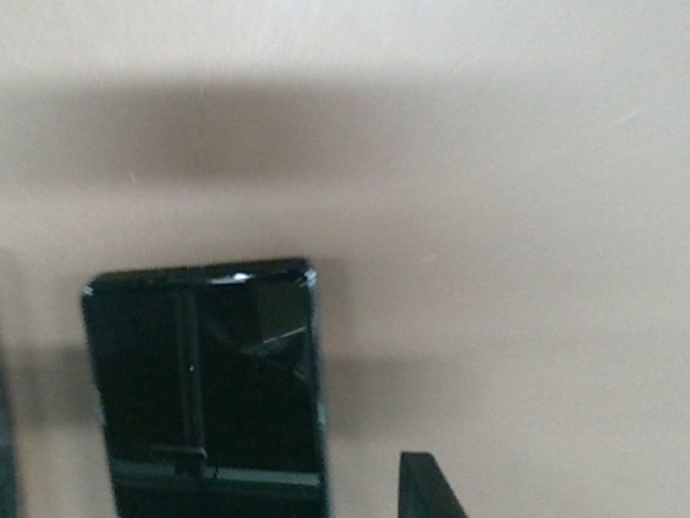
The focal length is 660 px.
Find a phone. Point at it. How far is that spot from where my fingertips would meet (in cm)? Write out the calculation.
Where the fingertips would meet: at (214, 466), depth ≈ 16.4 cm
Phone: at (213, 397), depth ≈ 19.2 cm
Forward = object depth - fingertip depth = 19.2 - 16.4 = 2.8 cm
Right of the fingertips ≈ -0.2 cm
Down from the fingertips ≈ -1.0 cm
Distance = sqrt(forward^2 + right^2 + down^2) = sqrt(2.8^2 + (-0.2)^2 + (-1.0)^2) = 3.0 cm
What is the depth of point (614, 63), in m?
0.176
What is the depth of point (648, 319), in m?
0.195
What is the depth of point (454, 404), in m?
0.205
